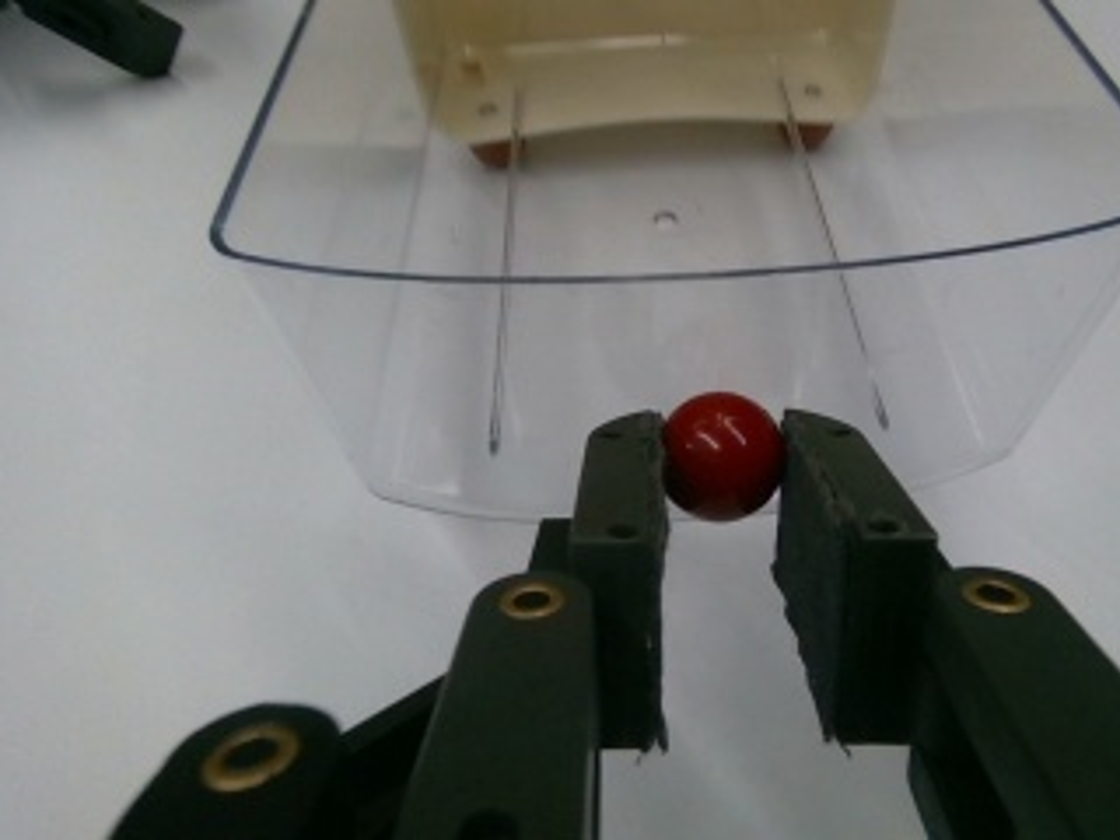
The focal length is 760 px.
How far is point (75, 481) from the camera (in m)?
0.167
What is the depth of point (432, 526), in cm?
15.9
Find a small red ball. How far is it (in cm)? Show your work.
Position in the image: (722, 435)
Edge pixels: (722, 393), (722, 519)
Apparent size = 519 - 393 = 126 px
True size ~ 1.7 cm
Depth = focal length * true size / apparent size = 760 * 1.7 / 126 = 10.3 cm
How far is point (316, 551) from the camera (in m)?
0.156
